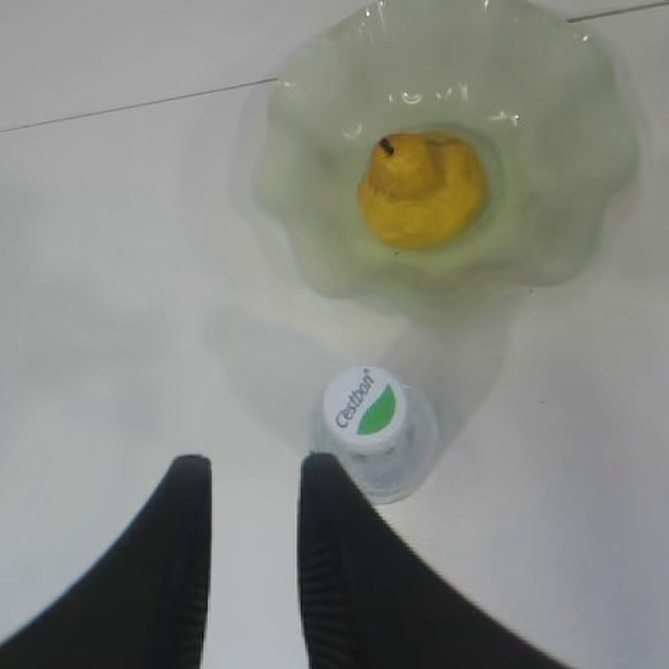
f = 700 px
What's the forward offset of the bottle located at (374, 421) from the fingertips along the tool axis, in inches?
5.1
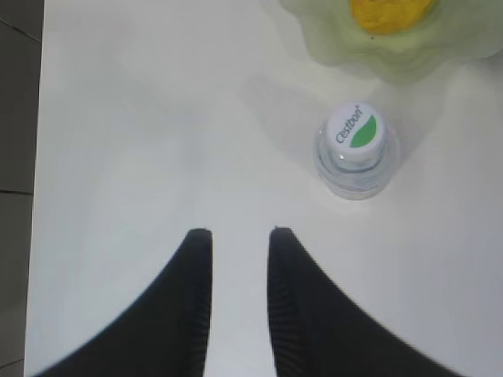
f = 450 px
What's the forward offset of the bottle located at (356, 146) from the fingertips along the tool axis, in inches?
5.3
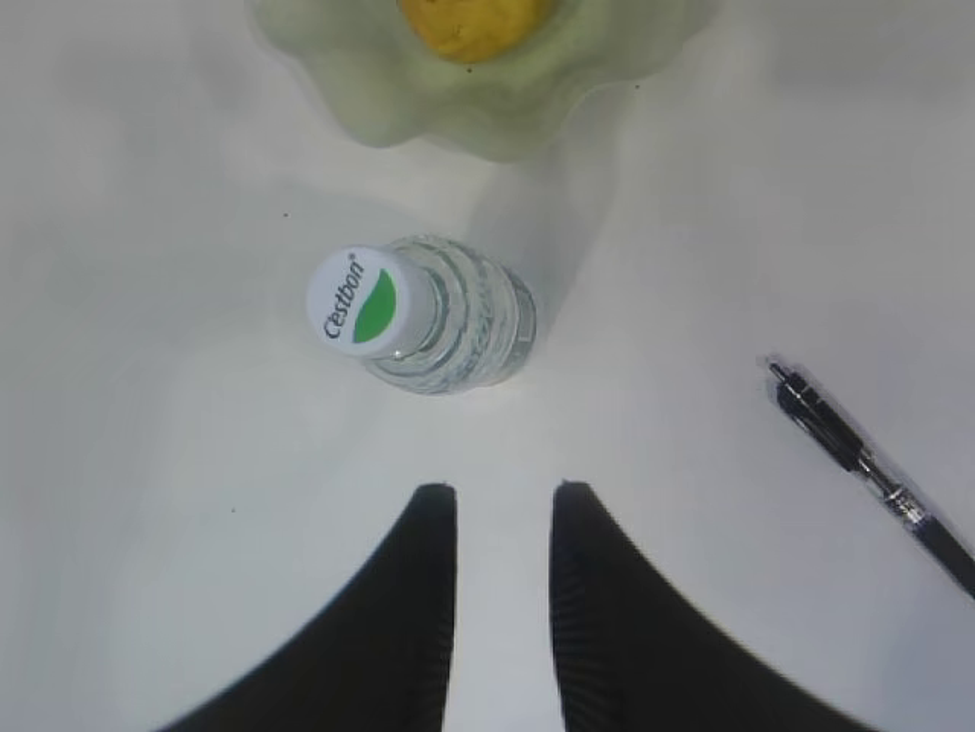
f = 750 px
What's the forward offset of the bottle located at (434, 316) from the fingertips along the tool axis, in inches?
4.3
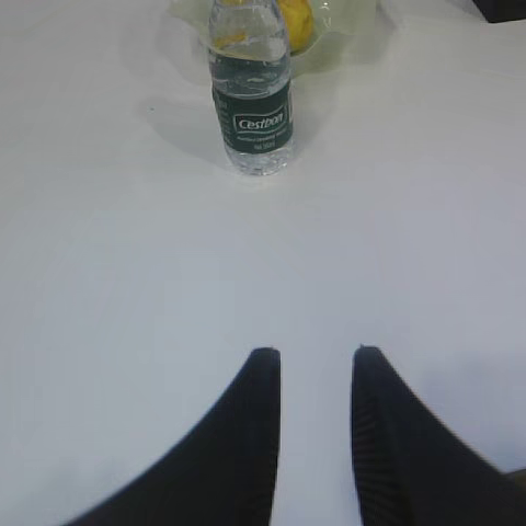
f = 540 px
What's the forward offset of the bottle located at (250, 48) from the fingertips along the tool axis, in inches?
11.4
